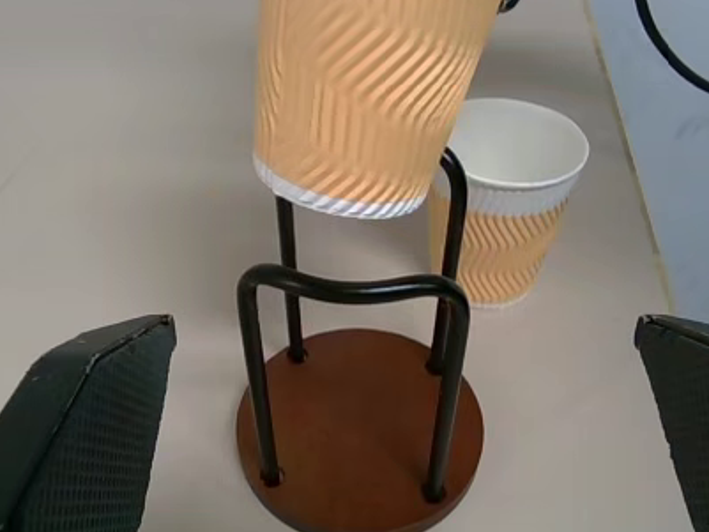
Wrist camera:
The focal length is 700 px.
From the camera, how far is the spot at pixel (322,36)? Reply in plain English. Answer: Measured from the camera, the spot at pixel (322,36) is 7.4 in away.
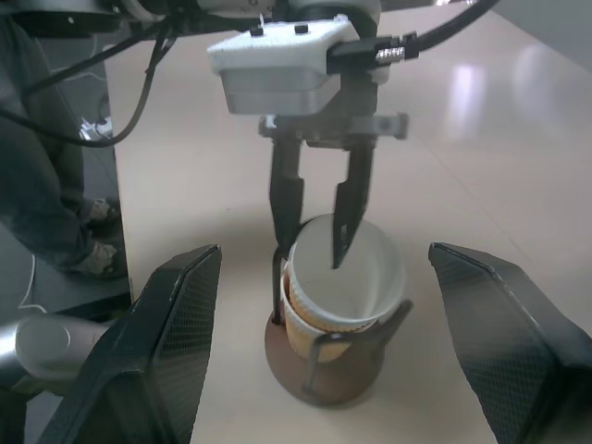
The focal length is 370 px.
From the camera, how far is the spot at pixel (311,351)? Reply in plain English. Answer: Measured from the camera, the spot at pixel (311,351) is 9.8 in away.
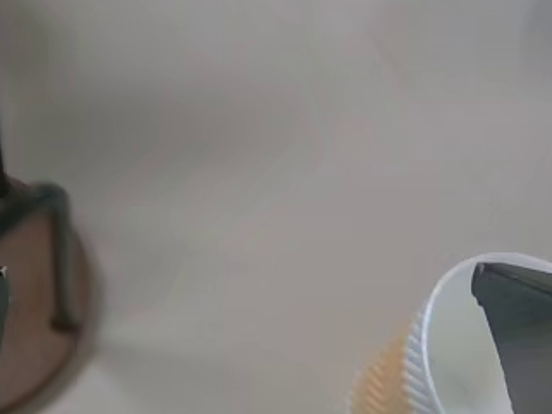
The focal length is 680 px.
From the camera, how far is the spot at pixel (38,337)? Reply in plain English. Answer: Measured from the camera, the spot at pixel (38,337) is 10.2 in away.
